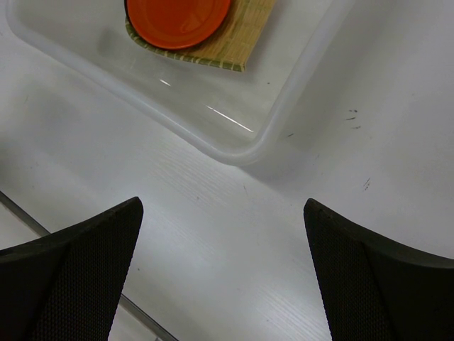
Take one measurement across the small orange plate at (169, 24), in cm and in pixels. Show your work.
Physical size ≈ 12.7 cm
Edges: (131, 24), (220, 24)
Size in pixels = 220 − 131 = 89 px
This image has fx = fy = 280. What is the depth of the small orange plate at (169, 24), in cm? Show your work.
Distance from the camera = focal length × physical size / size in pixels = 280 × 12.7 / 89 = 40.0 cm
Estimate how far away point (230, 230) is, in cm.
39.5
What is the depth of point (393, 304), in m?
0.07
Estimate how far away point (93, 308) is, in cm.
9.8
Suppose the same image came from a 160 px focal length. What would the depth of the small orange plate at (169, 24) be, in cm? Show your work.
Distance from the camera = focal length × physical size / size in pixels = 160 × 12.7 / 89 = 22.8 cm
